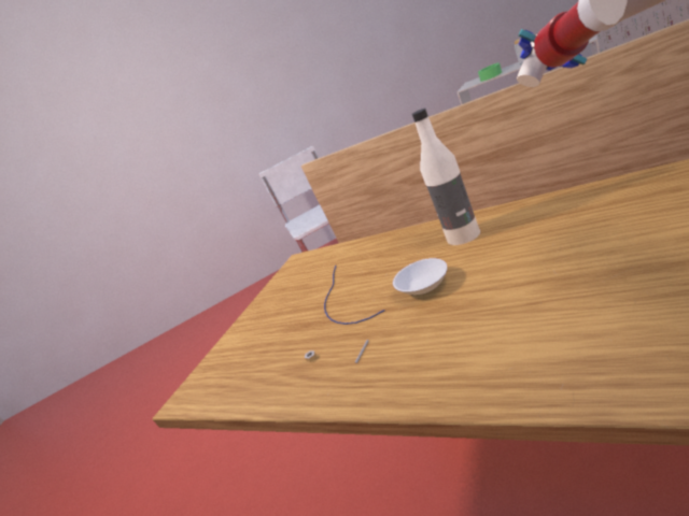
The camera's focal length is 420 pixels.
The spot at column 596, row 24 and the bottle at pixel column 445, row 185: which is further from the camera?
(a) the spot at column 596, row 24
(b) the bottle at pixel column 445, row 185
b
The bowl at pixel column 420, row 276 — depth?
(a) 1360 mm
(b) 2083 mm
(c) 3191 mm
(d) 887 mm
d
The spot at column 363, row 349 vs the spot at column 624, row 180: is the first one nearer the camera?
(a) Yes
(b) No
a
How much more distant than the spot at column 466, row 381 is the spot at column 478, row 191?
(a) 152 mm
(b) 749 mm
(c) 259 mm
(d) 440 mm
b
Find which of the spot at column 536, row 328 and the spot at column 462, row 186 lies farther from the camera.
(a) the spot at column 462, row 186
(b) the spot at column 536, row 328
a
